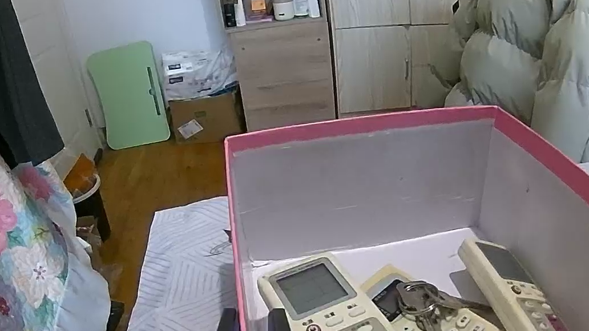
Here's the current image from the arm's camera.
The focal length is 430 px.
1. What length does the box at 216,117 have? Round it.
Around 0.38 m, longest side.
